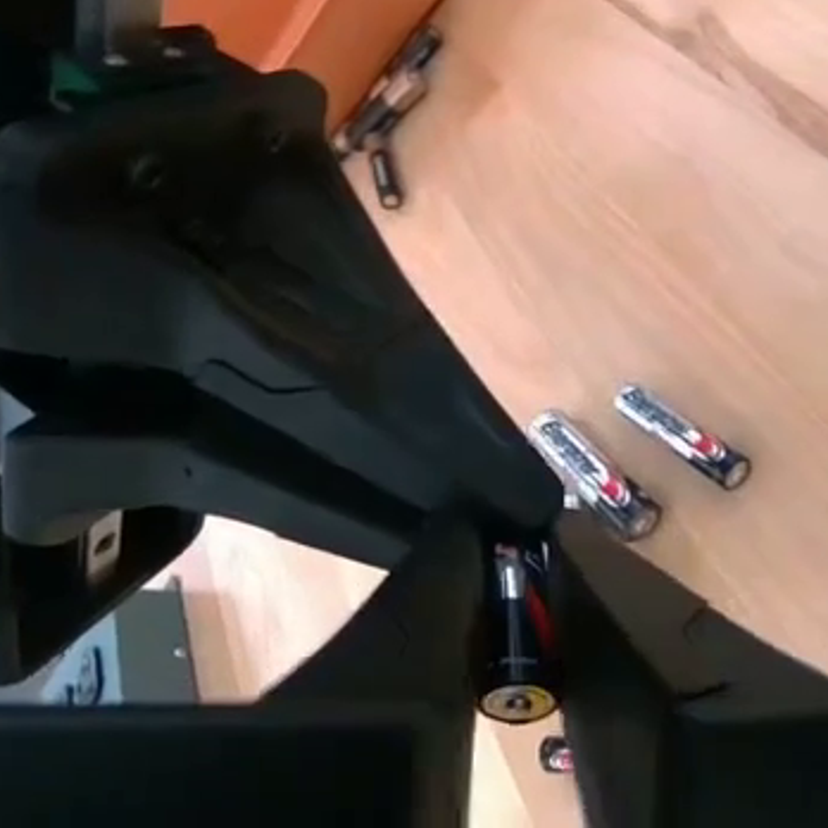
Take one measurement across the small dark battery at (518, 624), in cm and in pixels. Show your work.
Real span ≈ 2.4 cm
Opposite edges: (518, 546), (518, 722)
Span in pixels = 722 - 546 = 176 px
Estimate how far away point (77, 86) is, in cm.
11.0
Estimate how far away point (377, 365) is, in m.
0.118
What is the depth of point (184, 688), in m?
0.406
